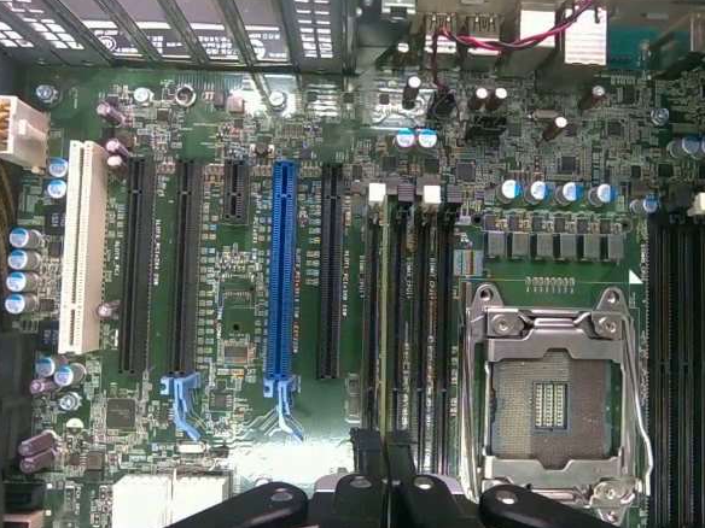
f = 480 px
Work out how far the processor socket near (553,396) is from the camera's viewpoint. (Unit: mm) 202mm
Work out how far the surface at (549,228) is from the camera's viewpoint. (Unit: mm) 209mm
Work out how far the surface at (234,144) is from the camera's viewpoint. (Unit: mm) 210mm
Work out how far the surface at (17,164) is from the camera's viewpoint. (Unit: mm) 201mm
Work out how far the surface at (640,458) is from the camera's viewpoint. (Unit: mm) 201mm
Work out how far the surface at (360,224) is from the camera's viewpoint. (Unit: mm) 208mm
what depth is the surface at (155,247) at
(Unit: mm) 207mm
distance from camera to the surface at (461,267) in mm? 207mm
